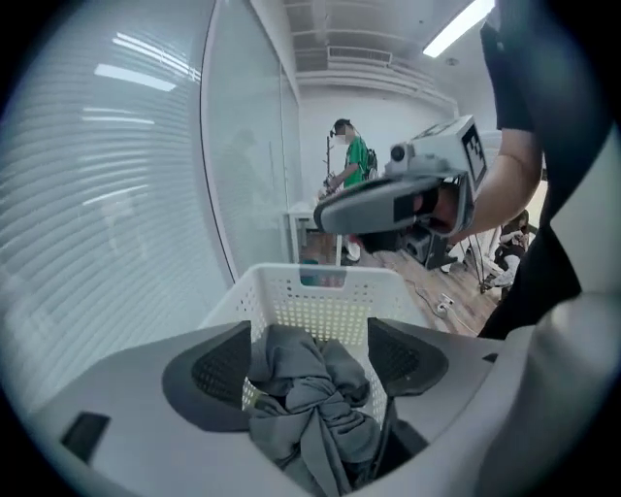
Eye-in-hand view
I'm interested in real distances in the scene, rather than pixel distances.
Point x=180, y=316 and point x=214, y=288 are 0.19 m apart.
Comparing point x=402, y=254 with point x=297, y=145, the object at greater depth is point x=402, y=254.
Checking point x=236, y=260 against point x=275, y=180, the farther from the camera turns out to be point x=275, y=180.
Relative to point x=180, y=316, point x=342, y=165 is further back by 1.92 m.
